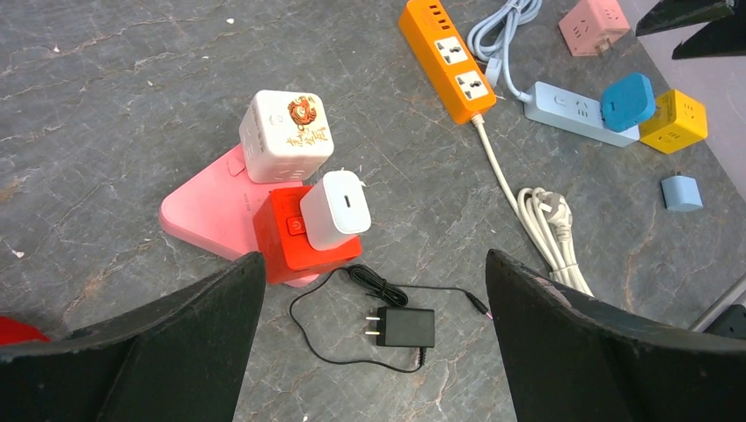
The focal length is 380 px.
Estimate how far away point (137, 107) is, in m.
0.347
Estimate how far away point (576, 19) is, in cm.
55.0
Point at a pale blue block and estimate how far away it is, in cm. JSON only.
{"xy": [682, 197], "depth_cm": 51.5}
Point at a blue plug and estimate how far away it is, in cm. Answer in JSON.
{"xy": [628, 100], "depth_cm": 47.4}
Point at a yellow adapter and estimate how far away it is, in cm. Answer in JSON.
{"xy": [431, 34], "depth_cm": 44.8}
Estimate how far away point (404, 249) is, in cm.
38.9
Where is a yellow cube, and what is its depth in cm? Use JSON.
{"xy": [675, 127], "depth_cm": 51.7}
